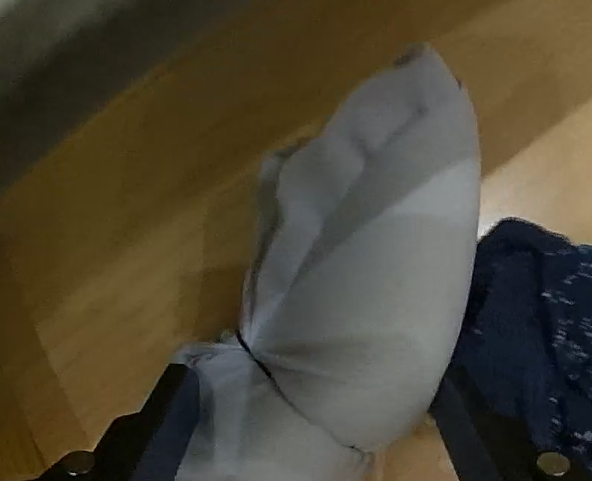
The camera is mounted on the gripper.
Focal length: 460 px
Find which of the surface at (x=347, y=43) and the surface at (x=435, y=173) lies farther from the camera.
The surface at (x=347, y=43), I'd say.
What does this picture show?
A bundled pale grey cloth item lies on a wood-look surface between two dark gripper fingers, with a dark navy patterned fabric to its right.
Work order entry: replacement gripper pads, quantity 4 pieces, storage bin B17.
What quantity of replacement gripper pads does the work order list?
The work order lists 4 pieces.
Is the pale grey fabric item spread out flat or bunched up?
Bunched up
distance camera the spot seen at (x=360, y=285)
The depth is 102 mm.
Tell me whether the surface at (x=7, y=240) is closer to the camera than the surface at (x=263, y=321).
no
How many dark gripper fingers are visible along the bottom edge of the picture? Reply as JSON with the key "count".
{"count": 2}
